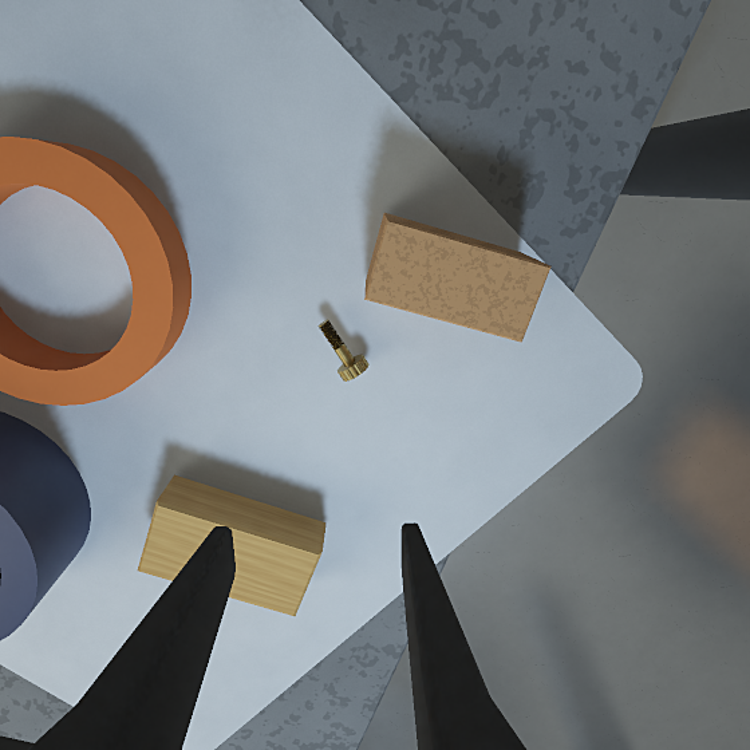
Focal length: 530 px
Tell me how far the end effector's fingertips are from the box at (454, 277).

The gap between the jaw tips and the box at (454, 277) is about 123mm.

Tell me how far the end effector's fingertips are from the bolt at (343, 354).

The gap between the jaw tips and the bolt at (343, 354) is about 145mm.

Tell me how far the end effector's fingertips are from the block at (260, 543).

The gap between the jaw tips and the block at (260, 543) is about 167mm.

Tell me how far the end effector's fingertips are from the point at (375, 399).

The gap between the jaw tips and the point at (375, 399) is about 159mm.

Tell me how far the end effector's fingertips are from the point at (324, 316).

The gap between the jaw tips and the point at (324, 316) is about 156mm.

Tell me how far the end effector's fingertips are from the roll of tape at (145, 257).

The gap between the jaw tips and the roll of tape at (145, 257) is about 159mm.

